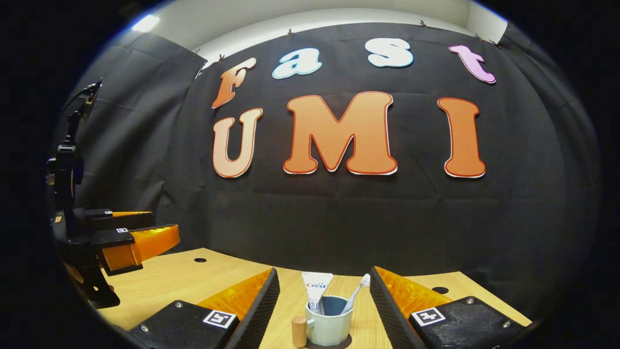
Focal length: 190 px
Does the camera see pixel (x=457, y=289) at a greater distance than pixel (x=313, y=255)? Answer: nope
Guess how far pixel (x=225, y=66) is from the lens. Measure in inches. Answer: 33.3 inches
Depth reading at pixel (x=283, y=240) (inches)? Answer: 23.6 inches
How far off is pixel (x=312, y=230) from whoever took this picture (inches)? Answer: 22.4 inches
